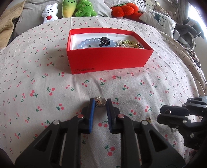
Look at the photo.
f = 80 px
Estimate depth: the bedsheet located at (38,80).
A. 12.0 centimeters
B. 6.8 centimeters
A
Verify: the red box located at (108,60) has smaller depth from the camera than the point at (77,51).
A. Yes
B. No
B
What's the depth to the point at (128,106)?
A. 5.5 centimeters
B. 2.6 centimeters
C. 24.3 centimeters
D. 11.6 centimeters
D
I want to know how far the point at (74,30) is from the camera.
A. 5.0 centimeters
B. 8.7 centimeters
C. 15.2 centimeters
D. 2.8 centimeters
C
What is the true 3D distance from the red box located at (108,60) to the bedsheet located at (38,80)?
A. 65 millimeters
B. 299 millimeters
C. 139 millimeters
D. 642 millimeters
C
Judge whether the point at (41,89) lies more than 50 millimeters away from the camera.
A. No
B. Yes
B
